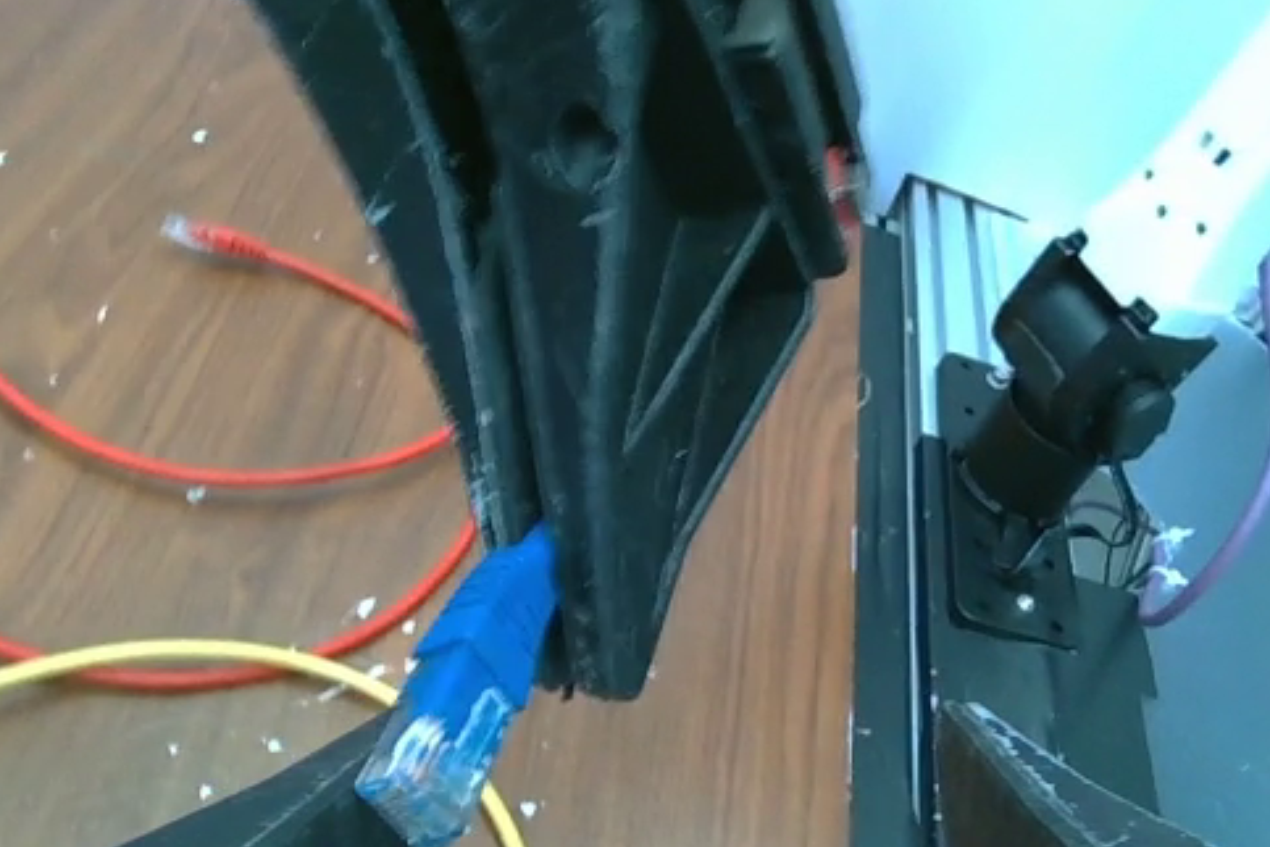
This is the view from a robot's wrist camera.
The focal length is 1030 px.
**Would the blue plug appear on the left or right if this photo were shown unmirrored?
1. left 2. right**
1

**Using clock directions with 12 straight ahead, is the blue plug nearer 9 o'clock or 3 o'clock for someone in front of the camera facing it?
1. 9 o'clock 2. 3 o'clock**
2

